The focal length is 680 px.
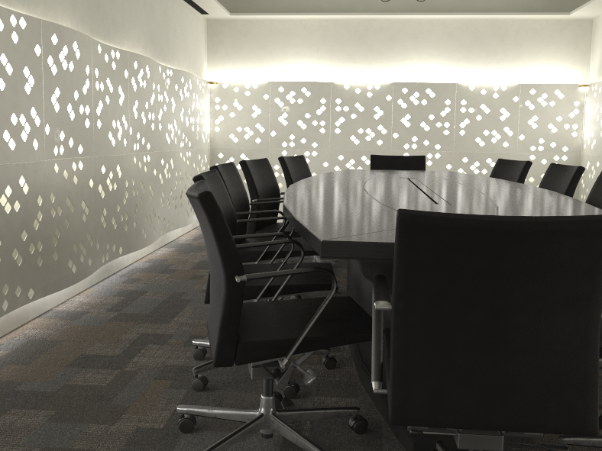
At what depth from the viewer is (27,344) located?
9.35 feet

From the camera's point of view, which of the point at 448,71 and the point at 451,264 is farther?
the point at 448,71

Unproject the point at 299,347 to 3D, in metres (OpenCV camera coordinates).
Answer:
(-0.01, 0.31, 1.74)

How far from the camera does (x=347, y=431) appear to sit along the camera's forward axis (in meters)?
2.07

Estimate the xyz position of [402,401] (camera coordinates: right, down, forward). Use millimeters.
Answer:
(205, 356, 1382)

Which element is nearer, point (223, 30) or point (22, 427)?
point (22, 427)

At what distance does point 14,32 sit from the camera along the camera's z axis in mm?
2977

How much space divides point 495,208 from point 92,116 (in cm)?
237

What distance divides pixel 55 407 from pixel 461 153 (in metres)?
5.06

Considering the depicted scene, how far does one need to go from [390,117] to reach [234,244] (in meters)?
5.08

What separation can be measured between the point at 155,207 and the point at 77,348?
7.33 feet

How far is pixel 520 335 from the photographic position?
1343mm

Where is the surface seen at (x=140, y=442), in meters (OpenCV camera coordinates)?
(-0.46, 0.63, 1.97)

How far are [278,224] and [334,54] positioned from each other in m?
3.24

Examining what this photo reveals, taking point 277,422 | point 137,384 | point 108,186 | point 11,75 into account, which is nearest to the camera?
point 277,422

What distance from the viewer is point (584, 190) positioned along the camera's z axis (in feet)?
20.7

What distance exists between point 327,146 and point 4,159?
13.6ft

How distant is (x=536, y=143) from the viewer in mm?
6456

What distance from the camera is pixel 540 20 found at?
643 cm

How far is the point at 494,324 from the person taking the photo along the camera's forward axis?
1.34 meters

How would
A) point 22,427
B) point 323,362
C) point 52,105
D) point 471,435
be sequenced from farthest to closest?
point 52,105 → point 323,362 → point 22,427 → point 471,435

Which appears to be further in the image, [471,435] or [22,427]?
[22,427]

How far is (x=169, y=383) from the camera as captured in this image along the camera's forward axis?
8.00ft
